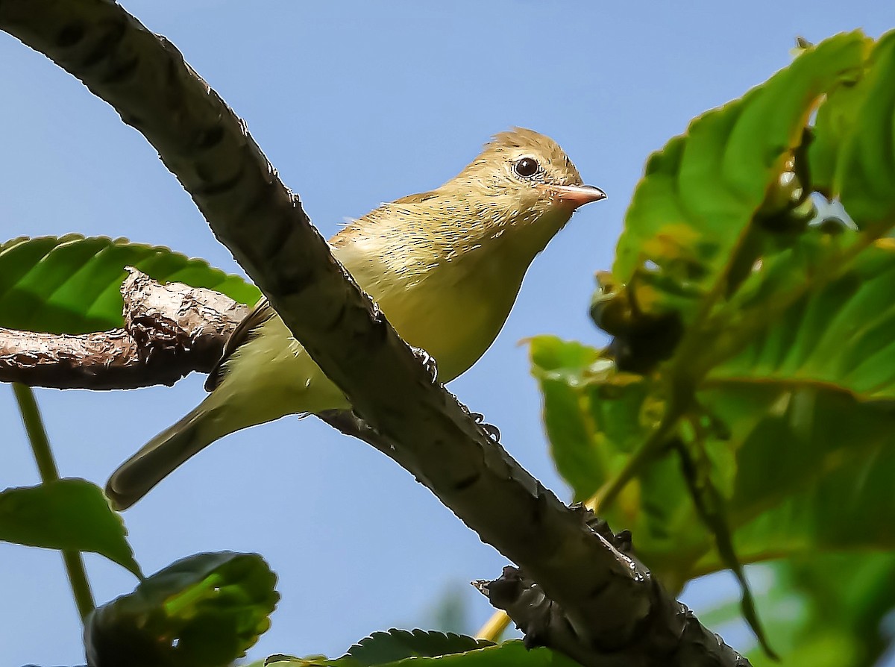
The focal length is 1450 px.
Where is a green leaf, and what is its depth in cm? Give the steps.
Location: (720, 183)
Endpoints: (636, 287), (854, 32)
Apparent span = √((854 − 636)² + (287 − 32)²) = 335 px
True span ≈ 6.0 cm
Distance from the camera = focal length × true span / apparent span = 1450 × 6.0 / 335 = 26.0 cm
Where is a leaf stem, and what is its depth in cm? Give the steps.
Location: (50, 477)
Endpoints: (22, 384), (86, 617)
Apparent span = √((86 − 22)² + (617 − 384)²) = 242 px
True span ≈ 4.4 cm
Distance from the camera = focal length × true span / apparent span = 1450 × 4.4 / 242 = 26.4 cm
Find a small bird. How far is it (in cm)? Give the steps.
Location: (410, 282)
Endpoints: (109, 493), (574, 167)
Apparent span = √((574 − 109)² + (493 − 167)²) = 568 px
True span ≈ 12.0 cm
Distance from the camera = focal length × true span / apparent span = 1450 × 12.0 / 568 = 30.6 cm
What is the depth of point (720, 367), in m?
0.270
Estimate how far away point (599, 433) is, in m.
0.288
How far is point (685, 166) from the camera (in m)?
0.262
